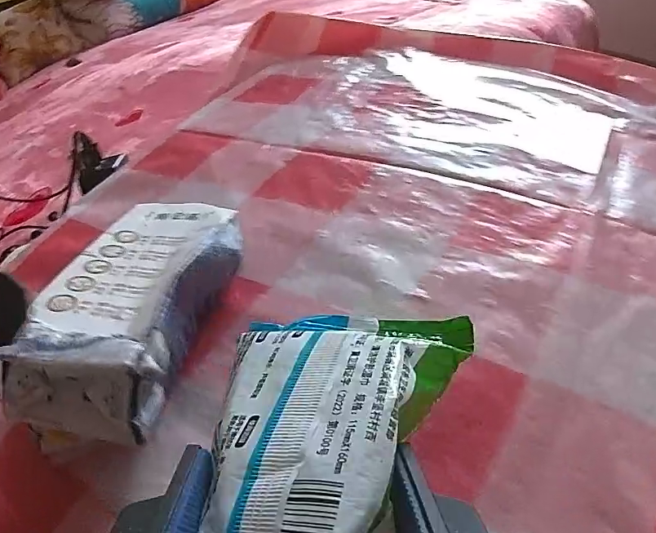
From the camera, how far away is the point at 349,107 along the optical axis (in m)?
0.345

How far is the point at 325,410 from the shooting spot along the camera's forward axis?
10.7 cm

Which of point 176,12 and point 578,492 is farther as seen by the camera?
point 176,12

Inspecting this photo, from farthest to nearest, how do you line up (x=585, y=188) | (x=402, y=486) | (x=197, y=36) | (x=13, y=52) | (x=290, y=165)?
1. (x=13, y=52)
2. (x=197, y=36)
3. (x=290, y=165)
4. (x=585, y=188)
5. (x=402, y=486)

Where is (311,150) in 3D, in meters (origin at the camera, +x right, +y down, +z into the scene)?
(-0.010, -0.071, 0.301)

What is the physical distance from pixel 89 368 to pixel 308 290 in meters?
0.098

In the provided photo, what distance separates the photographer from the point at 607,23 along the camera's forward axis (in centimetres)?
193.2

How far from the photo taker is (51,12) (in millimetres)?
1590

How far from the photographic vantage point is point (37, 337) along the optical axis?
0.142 meters

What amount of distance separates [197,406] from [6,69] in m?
1.845

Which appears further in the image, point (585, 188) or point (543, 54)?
point (543, 54)

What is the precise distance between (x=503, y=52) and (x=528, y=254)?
26.3 centimetres

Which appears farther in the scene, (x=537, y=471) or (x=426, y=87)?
(x=426, y=87)

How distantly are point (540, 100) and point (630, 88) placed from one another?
0.280ft

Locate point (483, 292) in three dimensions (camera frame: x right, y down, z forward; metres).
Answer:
(0.061, 0.009, 0.192)

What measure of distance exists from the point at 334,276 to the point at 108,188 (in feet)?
0.623

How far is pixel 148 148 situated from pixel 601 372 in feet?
1.057

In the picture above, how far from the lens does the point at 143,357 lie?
0.142 m

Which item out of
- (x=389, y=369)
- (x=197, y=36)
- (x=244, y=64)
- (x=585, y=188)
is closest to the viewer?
(x=389, y=369)

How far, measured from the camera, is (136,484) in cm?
14.8

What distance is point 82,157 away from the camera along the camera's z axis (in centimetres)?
38.5

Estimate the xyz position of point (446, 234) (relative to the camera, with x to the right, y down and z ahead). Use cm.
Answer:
(5.3, -1.5, 22.2)

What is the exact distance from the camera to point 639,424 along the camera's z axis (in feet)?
0.445
